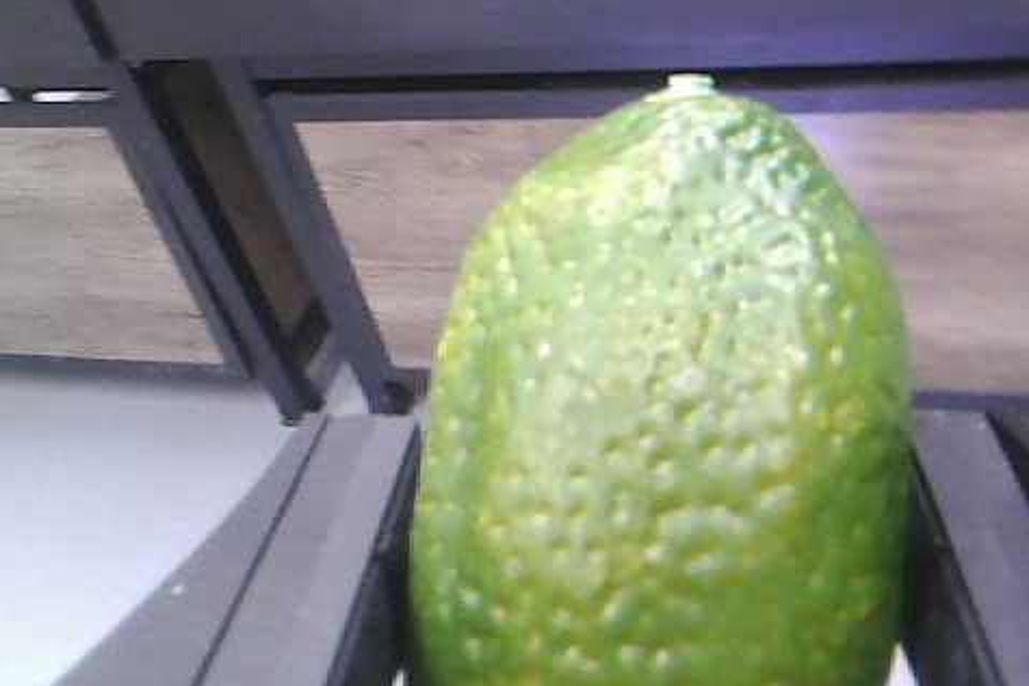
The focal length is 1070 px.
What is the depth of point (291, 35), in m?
1.027
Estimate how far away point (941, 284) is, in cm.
114.9
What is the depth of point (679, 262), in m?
0.104
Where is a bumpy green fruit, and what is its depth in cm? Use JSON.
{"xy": [668, 433], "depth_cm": 9.9}
